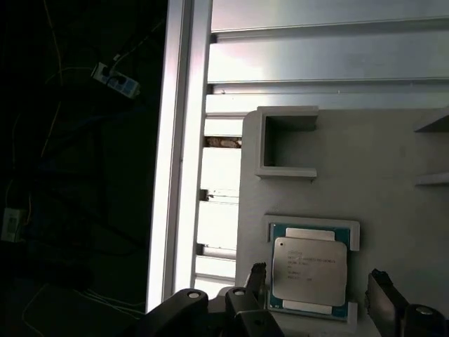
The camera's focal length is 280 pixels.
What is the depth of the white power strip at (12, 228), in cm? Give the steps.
Actual span ~ 14.4 cm
Endpoints: (11, 242), (15, 209)
Span in pixels = sqrt((15 - 11)**2 + (242 - 209)**2) = 33 px
Distance from the camera = focal length * actual span / span in pixels = 280 * 14.4 / 33 = 122.2 cm
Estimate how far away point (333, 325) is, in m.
0.17
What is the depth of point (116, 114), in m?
1.12
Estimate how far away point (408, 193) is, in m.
0.17
